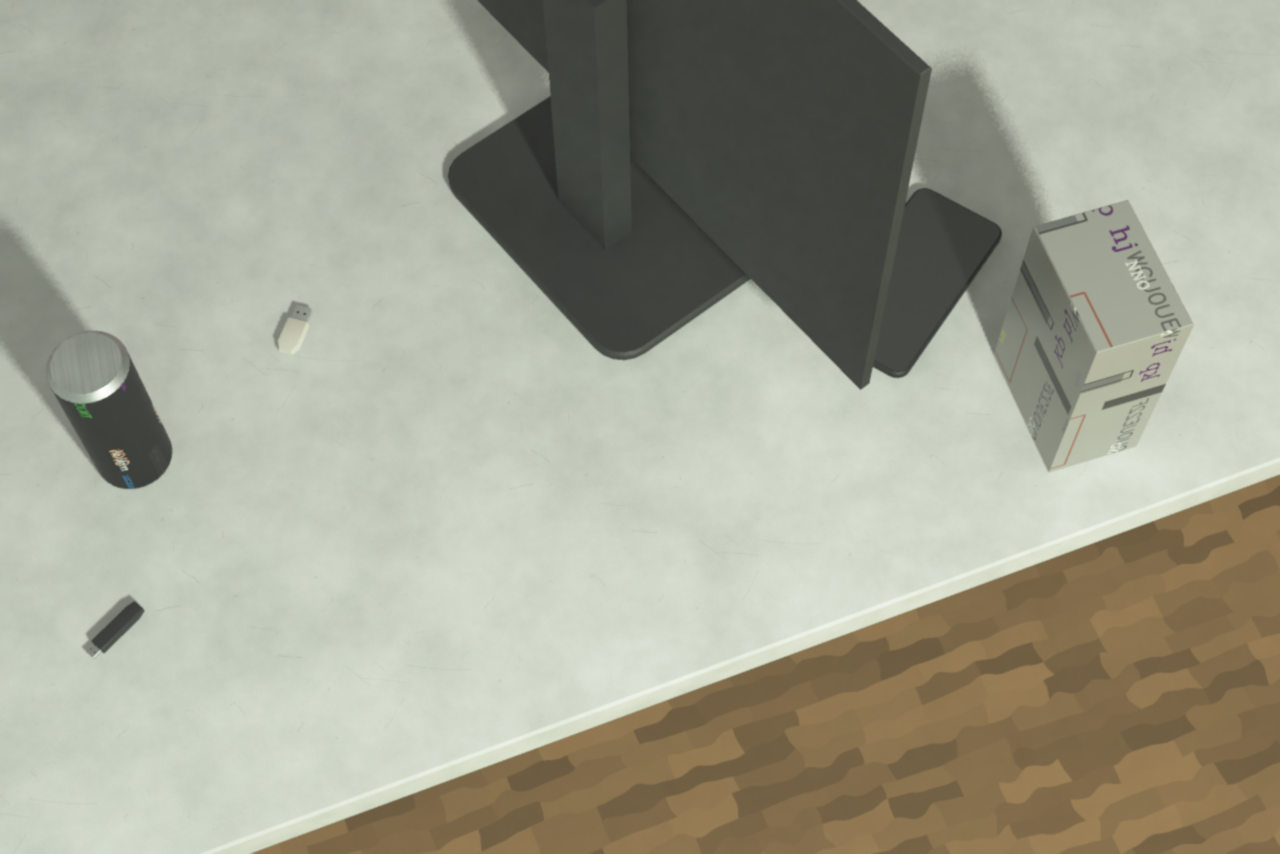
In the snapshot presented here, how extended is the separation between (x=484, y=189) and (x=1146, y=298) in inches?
19.68

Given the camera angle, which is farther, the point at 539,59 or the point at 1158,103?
the point at 1158,103

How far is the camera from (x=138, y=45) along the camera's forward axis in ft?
5.013

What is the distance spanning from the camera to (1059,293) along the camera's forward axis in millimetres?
1233

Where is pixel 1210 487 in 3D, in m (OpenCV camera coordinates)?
(0.394, 0.042, 1.345)

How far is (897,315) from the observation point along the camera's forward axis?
1.398 meters

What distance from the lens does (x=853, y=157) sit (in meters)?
1.084

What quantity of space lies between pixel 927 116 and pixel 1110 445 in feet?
1.016

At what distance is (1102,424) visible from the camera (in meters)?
1.302

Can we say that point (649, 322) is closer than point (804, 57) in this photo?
No

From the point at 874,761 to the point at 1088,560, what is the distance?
0.354 meters

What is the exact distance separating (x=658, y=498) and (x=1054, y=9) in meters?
0.529

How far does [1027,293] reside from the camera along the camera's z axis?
128.9 cm

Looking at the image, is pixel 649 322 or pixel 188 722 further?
pixel 649 322

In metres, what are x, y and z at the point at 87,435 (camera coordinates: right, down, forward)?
(-0.361, 0.006, 1.275)

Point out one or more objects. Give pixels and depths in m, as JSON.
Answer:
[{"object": "box", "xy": [1090, 335], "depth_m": 1.206}, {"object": "USB stick", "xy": [294, 330], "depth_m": 1.398}]

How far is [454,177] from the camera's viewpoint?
145.5 cm

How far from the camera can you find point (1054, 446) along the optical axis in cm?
132.1
